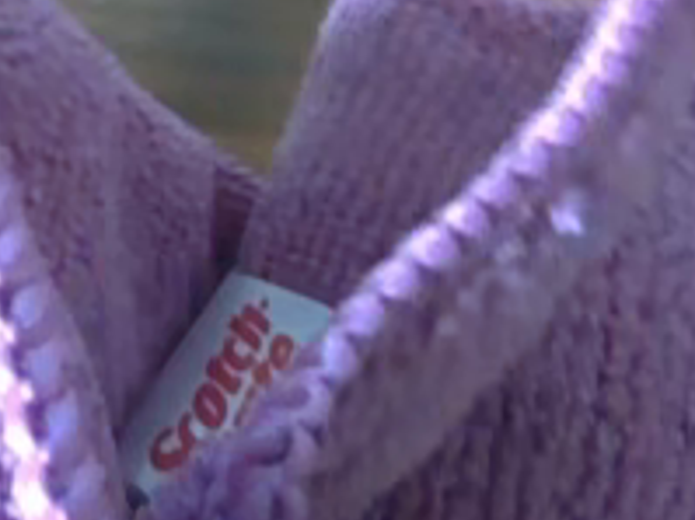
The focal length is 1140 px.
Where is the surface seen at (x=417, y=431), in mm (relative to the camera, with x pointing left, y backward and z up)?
(-5, -94, -14)

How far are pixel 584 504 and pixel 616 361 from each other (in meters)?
0.01

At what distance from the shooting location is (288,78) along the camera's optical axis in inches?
9.44

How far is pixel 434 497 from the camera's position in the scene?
4.58 inches

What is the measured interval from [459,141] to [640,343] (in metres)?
0.03

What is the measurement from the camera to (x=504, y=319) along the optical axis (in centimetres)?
9.6

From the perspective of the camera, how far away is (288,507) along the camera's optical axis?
79 millimetres

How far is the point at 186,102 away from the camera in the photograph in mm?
251

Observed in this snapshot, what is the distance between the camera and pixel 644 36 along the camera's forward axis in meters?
0.11

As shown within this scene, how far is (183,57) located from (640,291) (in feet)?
0.51

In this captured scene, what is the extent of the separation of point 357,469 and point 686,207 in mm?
58

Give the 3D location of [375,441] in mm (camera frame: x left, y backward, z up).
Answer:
(-2, -91, -14)

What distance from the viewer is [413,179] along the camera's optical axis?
0.13 metres

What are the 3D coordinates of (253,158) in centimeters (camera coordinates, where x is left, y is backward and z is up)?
(2.0, -23.6, 2.1)

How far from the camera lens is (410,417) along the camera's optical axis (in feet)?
0.30

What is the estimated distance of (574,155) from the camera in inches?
3.89
